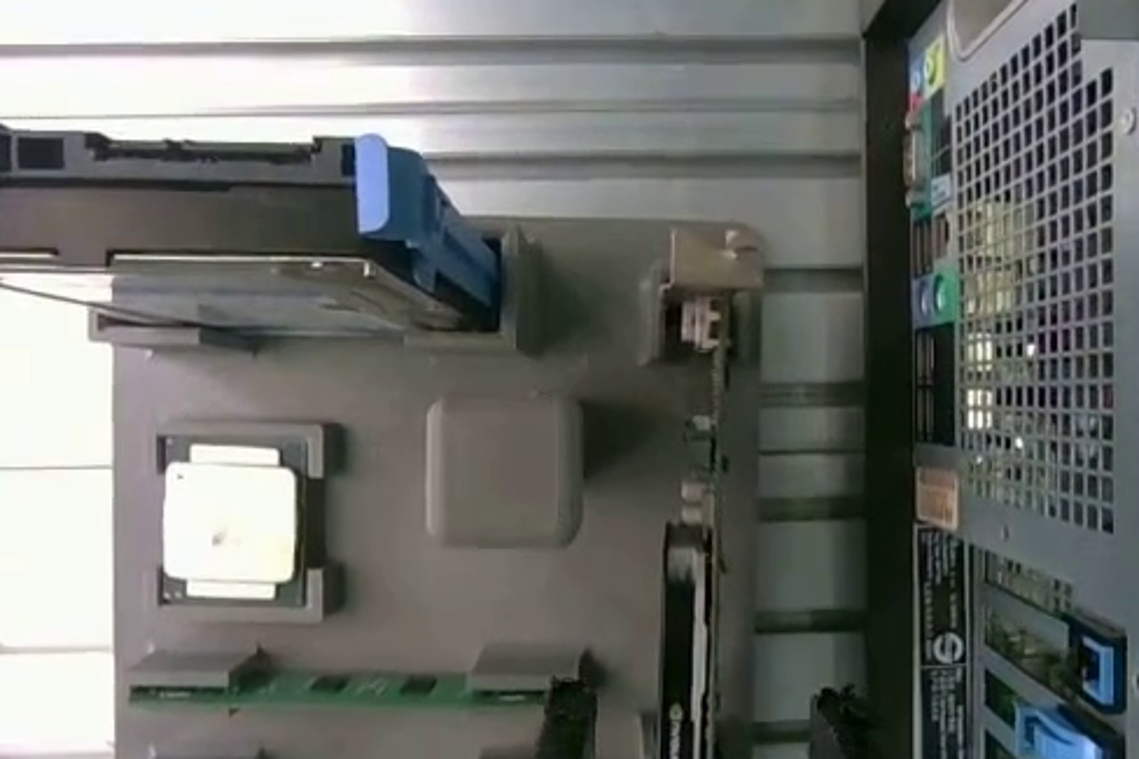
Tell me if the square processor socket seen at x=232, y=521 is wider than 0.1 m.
no
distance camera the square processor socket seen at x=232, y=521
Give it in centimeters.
29.4 cm
